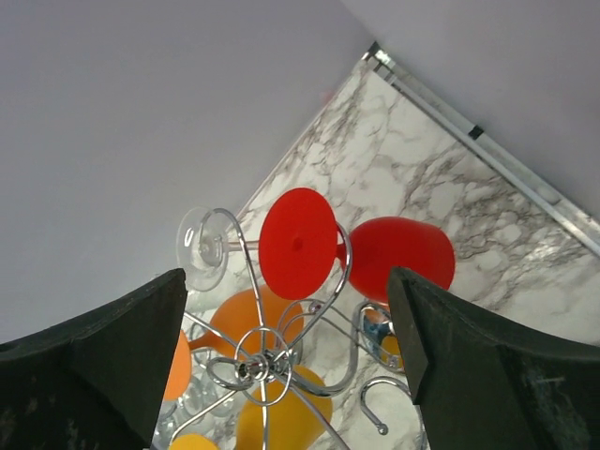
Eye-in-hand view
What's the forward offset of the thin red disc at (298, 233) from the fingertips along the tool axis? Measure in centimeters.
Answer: 7.5
